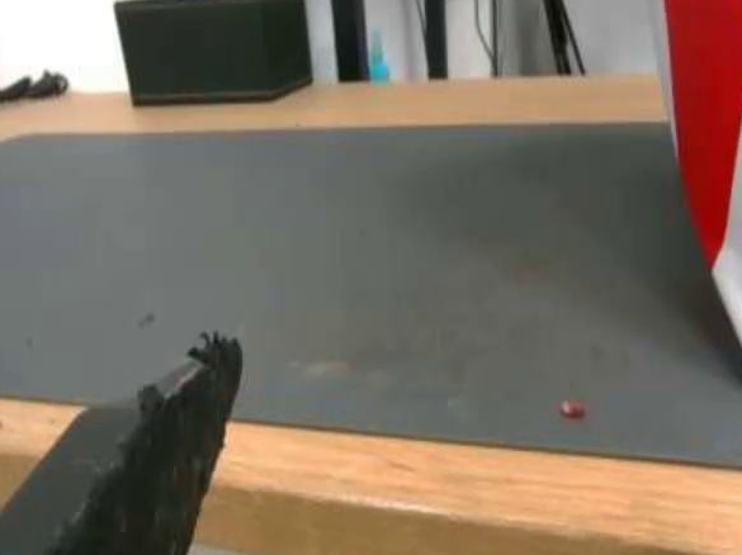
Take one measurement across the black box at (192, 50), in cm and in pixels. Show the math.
True size ≈ 22.8 cm
Edge pixels: (124, 56), (307, 40)
Size in pixels = sqrt((307 - 124)^2 + (56 - 40)^2) = 184 px
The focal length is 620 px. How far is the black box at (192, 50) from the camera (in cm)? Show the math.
Depth = focal length * true size / size in pixels = 620 * 22.8 / 184 = 76.8 cm
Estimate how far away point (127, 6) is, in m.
0.755
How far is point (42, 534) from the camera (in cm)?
7.5
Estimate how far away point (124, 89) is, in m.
0.942
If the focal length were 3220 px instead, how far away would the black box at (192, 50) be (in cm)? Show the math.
Depth = focal length * true size / size in pixels = 3220 * 22.8 / 184 = 399.0 cm
